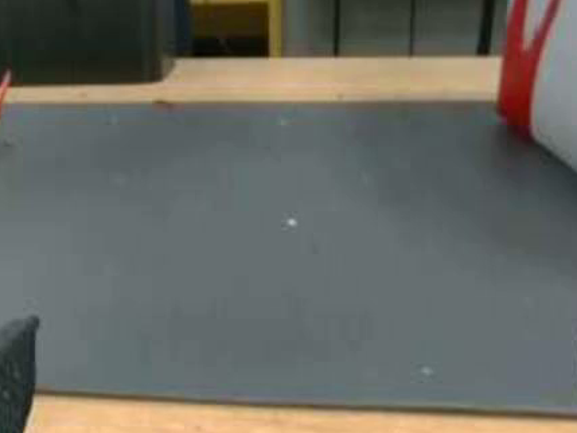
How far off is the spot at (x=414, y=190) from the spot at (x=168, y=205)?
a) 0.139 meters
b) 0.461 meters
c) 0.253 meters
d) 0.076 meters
a) 0.139 meters
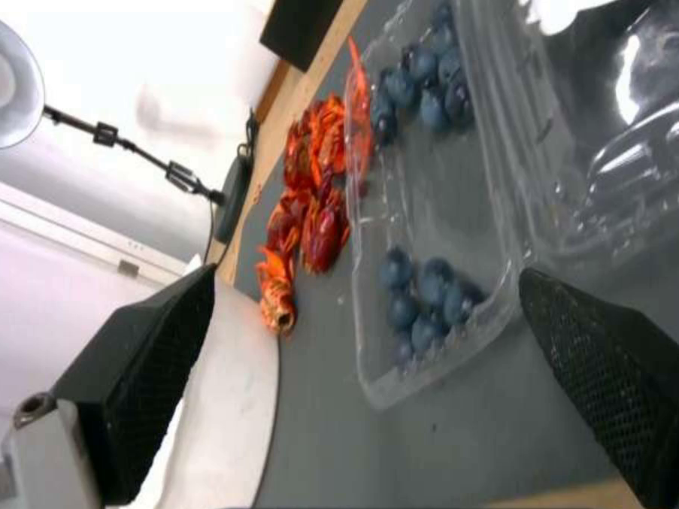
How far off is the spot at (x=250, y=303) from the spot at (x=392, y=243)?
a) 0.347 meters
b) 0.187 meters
b) 0.187 meters
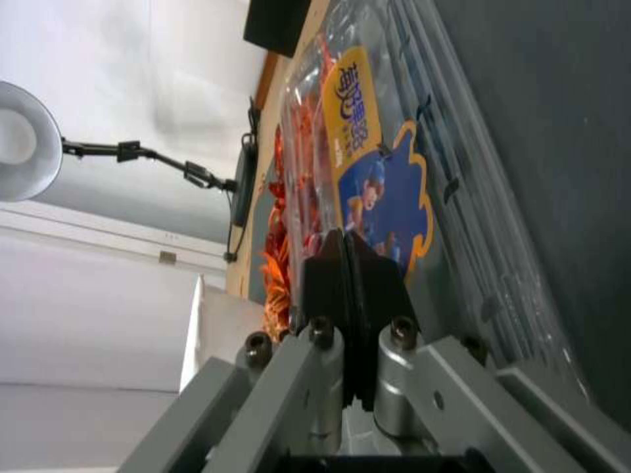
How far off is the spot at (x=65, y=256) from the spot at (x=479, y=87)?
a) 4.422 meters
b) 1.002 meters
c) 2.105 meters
b) 1.002 meters
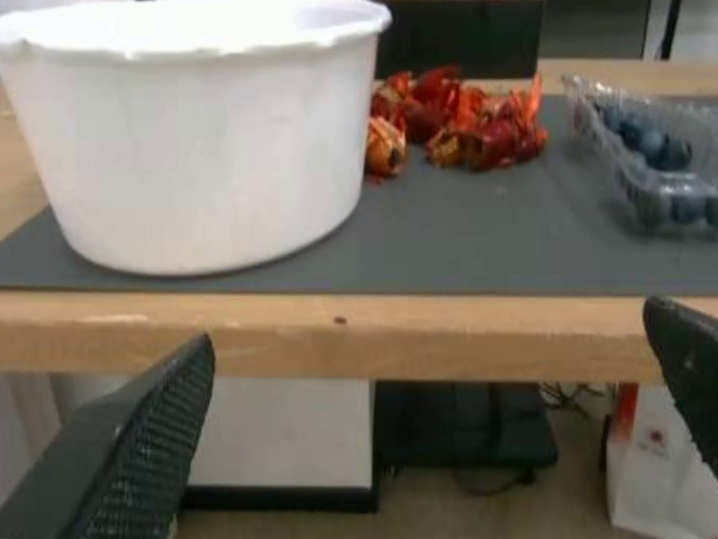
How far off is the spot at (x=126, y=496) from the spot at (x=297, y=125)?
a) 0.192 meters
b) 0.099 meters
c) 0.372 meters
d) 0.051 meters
a) 0.192 meters
